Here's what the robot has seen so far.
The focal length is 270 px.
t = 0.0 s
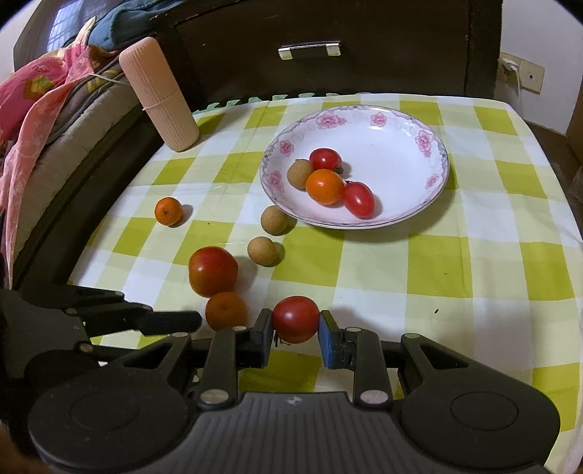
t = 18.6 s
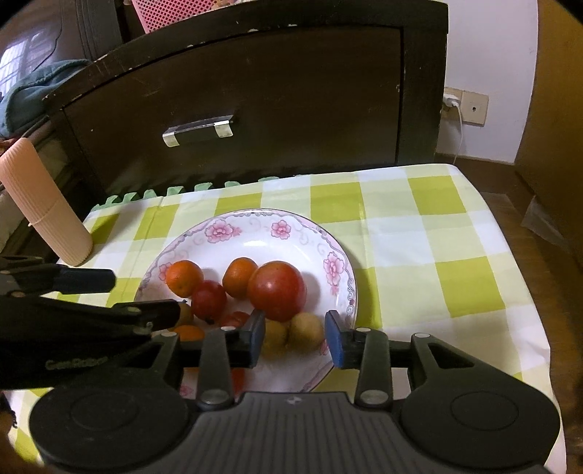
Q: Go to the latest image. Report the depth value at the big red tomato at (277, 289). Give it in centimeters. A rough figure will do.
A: about 18 cm
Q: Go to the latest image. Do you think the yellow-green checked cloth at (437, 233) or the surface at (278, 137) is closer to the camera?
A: the yellow-green checked cloth at (437, 233)
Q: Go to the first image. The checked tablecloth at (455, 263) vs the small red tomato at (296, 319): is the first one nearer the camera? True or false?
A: false
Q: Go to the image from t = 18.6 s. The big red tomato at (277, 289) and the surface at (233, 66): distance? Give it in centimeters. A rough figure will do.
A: about 22 cm
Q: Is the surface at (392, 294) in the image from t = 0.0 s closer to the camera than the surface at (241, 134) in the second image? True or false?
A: true
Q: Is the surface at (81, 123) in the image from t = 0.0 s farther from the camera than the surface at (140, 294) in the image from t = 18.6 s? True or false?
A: true
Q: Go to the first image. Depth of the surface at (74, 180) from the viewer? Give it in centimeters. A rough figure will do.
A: about 29 cm
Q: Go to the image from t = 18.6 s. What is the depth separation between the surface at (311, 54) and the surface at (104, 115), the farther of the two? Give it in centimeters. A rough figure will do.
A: about 6 cm
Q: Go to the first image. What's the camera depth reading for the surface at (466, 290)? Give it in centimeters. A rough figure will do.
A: about 18 cm
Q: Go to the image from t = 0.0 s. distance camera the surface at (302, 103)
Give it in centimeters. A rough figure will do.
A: about 37 cm
